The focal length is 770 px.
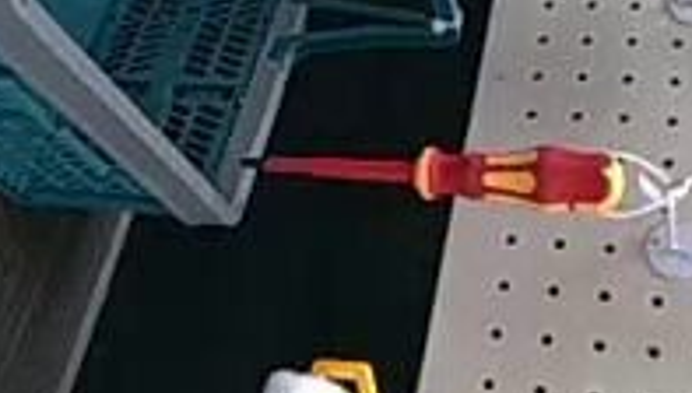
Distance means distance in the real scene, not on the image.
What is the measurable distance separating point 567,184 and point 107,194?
27.3 cm

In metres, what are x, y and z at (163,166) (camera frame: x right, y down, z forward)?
(-0.091, -0.015, 0.403)

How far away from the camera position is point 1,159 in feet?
1.498

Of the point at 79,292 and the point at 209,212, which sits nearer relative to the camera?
the point at 209,212

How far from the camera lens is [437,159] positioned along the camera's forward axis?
37.8 cm

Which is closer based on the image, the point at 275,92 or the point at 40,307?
the point at 275,92

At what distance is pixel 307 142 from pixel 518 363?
9.54 inches

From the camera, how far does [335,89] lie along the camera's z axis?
1.929 ft

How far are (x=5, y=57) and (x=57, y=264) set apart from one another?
24.9 cm

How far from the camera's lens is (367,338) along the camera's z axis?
49.5 centimetres

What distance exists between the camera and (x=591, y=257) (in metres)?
0.427

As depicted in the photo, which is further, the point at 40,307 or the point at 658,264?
the point at 40,307

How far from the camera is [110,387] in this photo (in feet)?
1.798

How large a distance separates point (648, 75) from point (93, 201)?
1.155 ft

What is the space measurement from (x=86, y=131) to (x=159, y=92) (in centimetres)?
14.2

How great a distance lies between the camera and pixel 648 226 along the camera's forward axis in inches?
16.66

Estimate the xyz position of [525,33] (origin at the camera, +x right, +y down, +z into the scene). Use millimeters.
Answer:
(122, -111, 508)

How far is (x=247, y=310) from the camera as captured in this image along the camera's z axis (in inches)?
21.12

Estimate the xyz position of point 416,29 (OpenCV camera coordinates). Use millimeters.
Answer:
(45, -104, 478)

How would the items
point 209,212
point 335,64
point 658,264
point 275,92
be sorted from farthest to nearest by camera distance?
point 335,64, point 275,92, point 209,212, point 658,264

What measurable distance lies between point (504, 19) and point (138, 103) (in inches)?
9.85

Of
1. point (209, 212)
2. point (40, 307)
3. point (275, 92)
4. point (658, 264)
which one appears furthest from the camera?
point (40, 307)

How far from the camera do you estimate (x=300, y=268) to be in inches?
21.11
